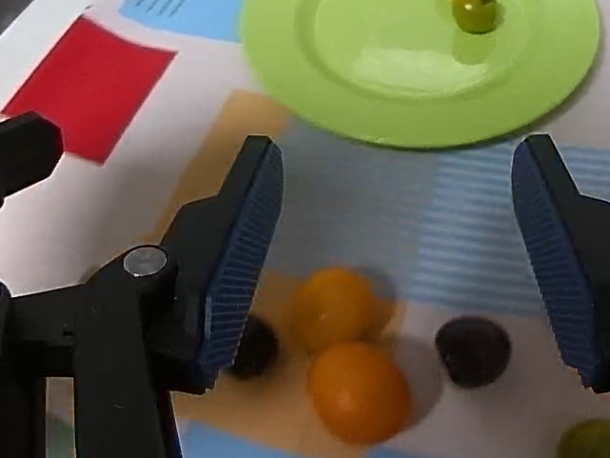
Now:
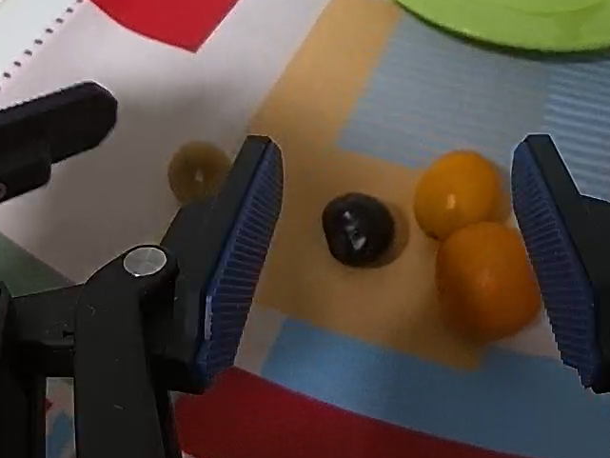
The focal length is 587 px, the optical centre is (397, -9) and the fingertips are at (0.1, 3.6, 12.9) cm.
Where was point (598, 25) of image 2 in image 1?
[492, 107]
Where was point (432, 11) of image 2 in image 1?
[319, 112]
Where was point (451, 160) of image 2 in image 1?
[326, 276]
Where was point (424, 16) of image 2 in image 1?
[311, 118]
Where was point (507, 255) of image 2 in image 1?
[367, 375]
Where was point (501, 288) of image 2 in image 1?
[360, 406]
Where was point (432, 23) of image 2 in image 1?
[319, 124]
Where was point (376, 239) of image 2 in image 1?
[259, 354]
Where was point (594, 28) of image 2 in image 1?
[488, 111]
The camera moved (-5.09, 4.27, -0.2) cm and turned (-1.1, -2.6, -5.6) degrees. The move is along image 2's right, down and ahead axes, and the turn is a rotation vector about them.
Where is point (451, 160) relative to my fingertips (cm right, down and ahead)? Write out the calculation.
In image 1: (326, 276)
Lens distortion: too large to triangulate
Estimated depth: about 21.5 cm
Right of the camera: about 2.1 cm
Down from the camera: about 6.4 cm
Offset = (right, down, depth) - fingertips = (2.1, 6.4, 21.5) - (0.1, 3.6, 12.9) = (2.0, 2.8, 8.6) cm
Is that point where the fingertips would close? no
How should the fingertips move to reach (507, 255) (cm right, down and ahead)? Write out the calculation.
In image 1: (367, 375)
Lens distortion: too large to triangulate
Estimated depth: about 17.3 cm
Right of the camera: about 3.6 cm
Down from the camera: about 8.5 cm
Offset = (right, down, depth) - fingertips = (3.6, 8.5, 17.3) - (0.1, 3.6, 12.9) = (3.5, 4.9, 4.4) cm
Is that point where the fingertips would close? no
